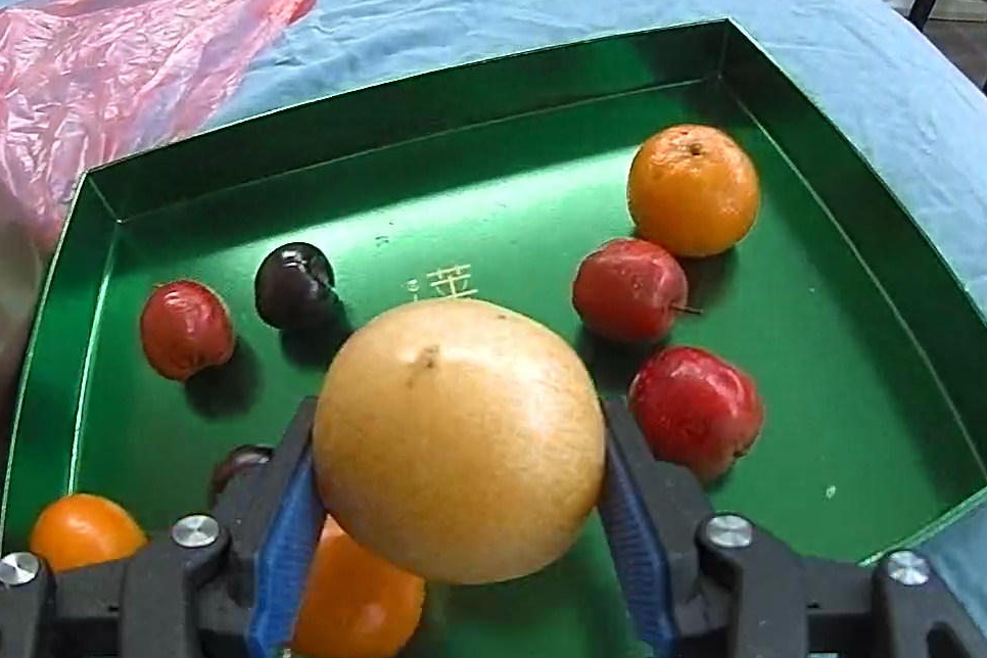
**check: width of the larger yellow-brown round fruit at (x=459, y=426) < 7.4 centimetres? (yes/no)**
Yes

**Give me the depth of the larger yellow-brown round fruit at (x=459, y=426). In centimeters, please. Leave out the unit.**
8.9

**Please report the distance between the lens and the green tray. In centimeters, please. Leave out the unit.**
24.7

